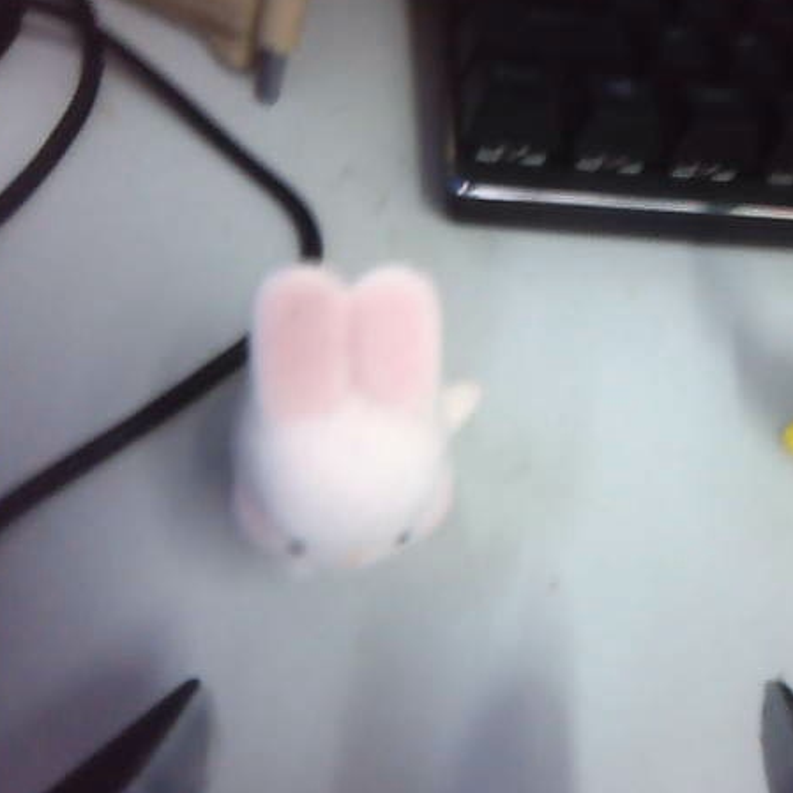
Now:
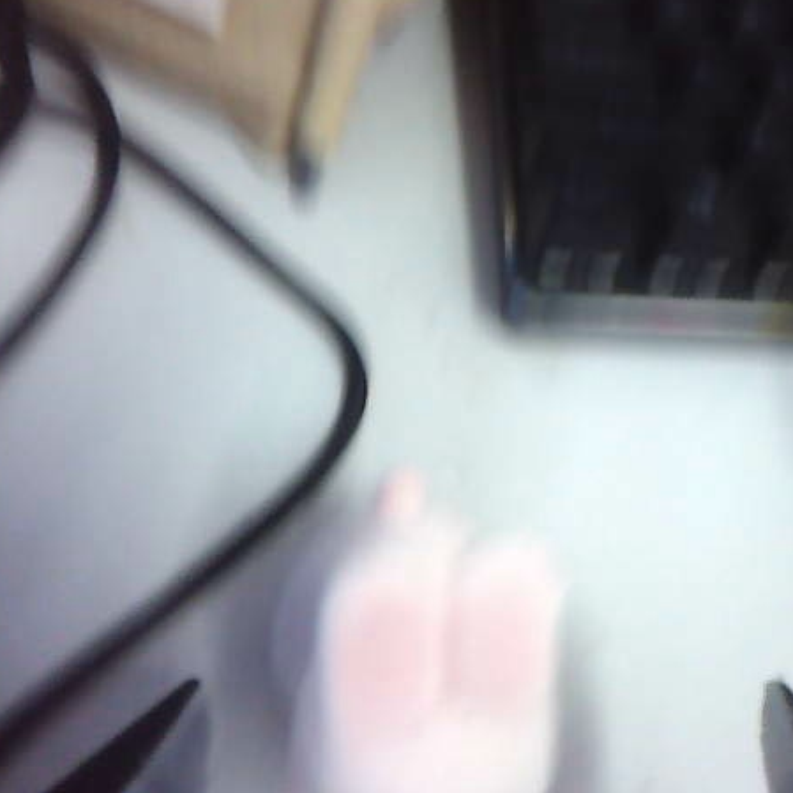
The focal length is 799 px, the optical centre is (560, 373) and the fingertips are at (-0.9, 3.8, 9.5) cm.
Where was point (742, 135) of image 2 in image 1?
[658, 39]
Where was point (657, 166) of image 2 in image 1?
[581, 60]
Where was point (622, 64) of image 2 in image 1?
out of view
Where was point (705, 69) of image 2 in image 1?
out of view
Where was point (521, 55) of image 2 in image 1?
out of view
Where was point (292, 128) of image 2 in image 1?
[254, 40]
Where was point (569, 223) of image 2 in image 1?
[500, 105]
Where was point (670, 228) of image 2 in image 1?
[591, 114]
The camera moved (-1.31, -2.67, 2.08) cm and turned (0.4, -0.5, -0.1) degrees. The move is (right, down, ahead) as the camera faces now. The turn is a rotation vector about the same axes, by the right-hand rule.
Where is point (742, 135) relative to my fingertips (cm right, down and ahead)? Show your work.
Match in image 1: (658, 39)
Lens distortion: small
Without the rotation = (658, 39) rotated by (-0.4, 0.5, 0.1) degrees = (665, 45)
Parallax in y = 45 - 135 = -90 px
Pixels from centre = 45 - 373 = -328 px
Depth = (focal length * move down - pixels from centre * move ahead) / parallax = (799 * (-2.67) - (-328) * 2.08) / (-90) = (-2133.33 - (-682.24)) / (-90) = -1451.09 / (-90) = 16.1 cm
Right of the camera = (x - centre x) * depth / focal length = (742 - 560) * 16.1 / 799 = 3.7 cm
Down from the camera = (y - centre y) * depth / focal length = (135 - 373) * 16.1 / 799 = -4.8 cm
Offset = (right, down, depth) - fingertips = (3.7, -4.8, 16.1) - (-0.9, 3.8, 9.5) = (4.6, -8.6, 6.6) cm
Between the fingers? no
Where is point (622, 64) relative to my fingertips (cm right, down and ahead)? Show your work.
Match in image 1: out of view, so can't triangulate
Estimated depth ≈ 16.6 cm
Right of the camera = (x - centre x) * depth / focal length = (622 - 560) * 16.6 / 799 = 1.3 cm
Down from the camera = (y - centre y) * depth / focal length = (64 - 373) * 16.6 / 799 = -6.4 cm
Offset = (right, down, depth) - fingertips = (1.3, -6.4, 16.6) - (-0.9, 3.8, 9.5) = (2.2, -10.2, 7.1) cm
Between the fingers? no
